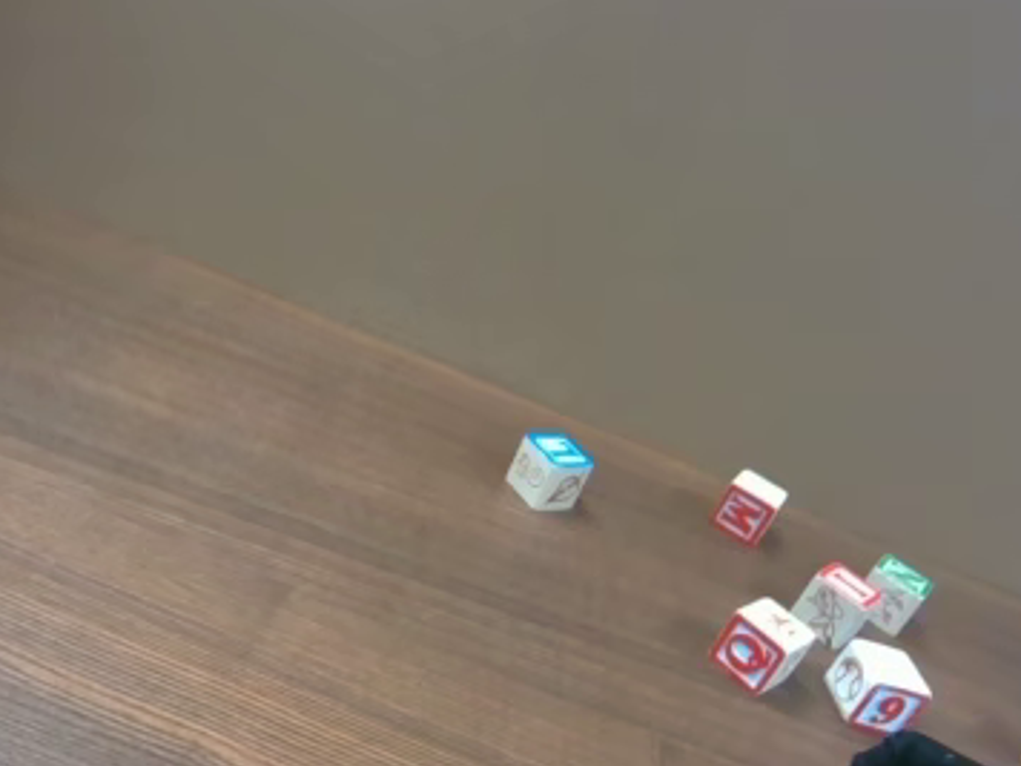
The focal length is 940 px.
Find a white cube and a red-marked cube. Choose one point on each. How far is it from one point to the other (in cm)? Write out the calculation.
White cube: pixel (876, 684), depth ≈ 42.3 cm
Red-marked cube: pixel (761, 646), depth ≈ 42.5 cm
Gap across the image ≈ 5.5 cm
Depth gap = 42.5 - 42.3 = 0.2 cm
Total distance = √(gap across the image² + depth gap²) = √(5.5² + 0.2²) = 5.5 cm
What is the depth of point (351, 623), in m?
0.376
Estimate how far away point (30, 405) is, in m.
0.431
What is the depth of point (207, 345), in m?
0.541
